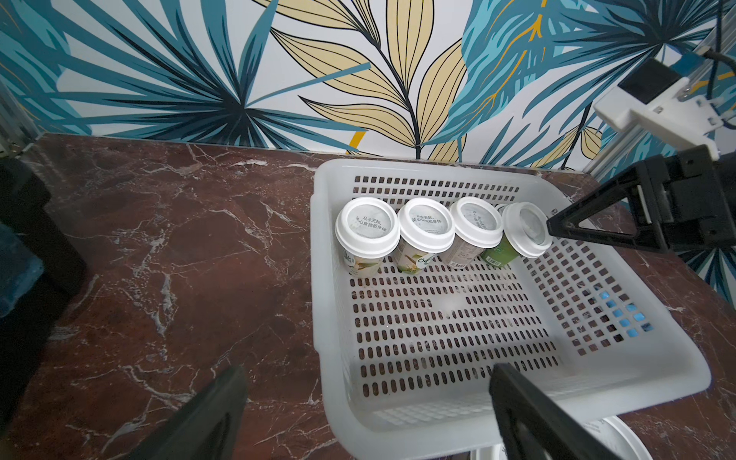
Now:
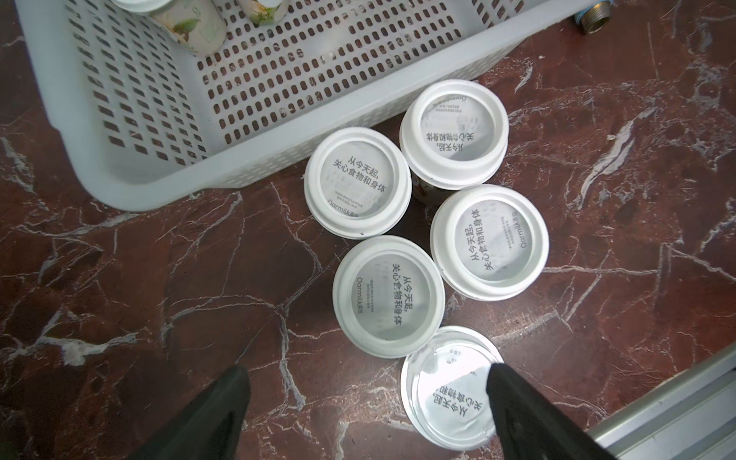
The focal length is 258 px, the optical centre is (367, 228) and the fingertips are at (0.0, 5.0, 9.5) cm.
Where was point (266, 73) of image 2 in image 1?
[402, 309]
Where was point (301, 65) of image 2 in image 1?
[429, 313]
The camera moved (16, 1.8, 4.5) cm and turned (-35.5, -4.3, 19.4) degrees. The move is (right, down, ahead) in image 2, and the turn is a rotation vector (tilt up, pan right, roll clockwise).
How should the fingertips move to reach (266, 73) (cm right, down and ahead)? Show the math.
Same point in image 1: (402, 309)
Lens distortion: small
Corrected for the turn = (402, 309) rotated by (35.5, 4.3, -19.4) degrees = (421, 126)
Shift in x = 421 - 266 = 155 px
Pixels from centre = 421 - 367 = 54 px
Depth = (focal length * move right - pixels from centre * move ahead) / shift = (258 * 16 - 54 * 4.5) / 155 = (4128 - 243) / 155 = 3885 / 155 = 25.1 cm
Right of the camera ≈ -9.9 cm
Down from the camera ≈ -14.1 cm
From the fingertips = (right, down, depth) - fingertips = (-9.9, -14.1, 25.1) - (0.0, 5.0, 9.5) = (-9.9, -19.1, 15.6) cm
Between the fingers? no
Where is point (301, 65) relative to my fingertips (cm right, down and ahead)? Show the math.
Same point in image 1: (429, 313)
Lens distortion: small
Corrected for the turn = (429, 313) rotated by (35.5, 4.3, -19.4) degrees = (449, 120)
Shift in x = 449 - 301 = 148 px
Pixels from centre = 449 - 367 = 82 px
Depth = (focal length * move right - pixels from centre * move ahead) / shift = (258 * 16 - 82 * 4.5) / 148 = (4128 - 369) / 148 = 3759 / 148 = 25.4 cm
Right of the camera ≈ -6.5 cm
Down from the camera ≈ -15.1 cm
From the fingertips = (right, down, depth) - fingertips = (-6.5, -15.1, 25.4) - (0.0, 5.0, 9.5) = (-6.5, -20.1, 15.9) cm
Between the fingers? no
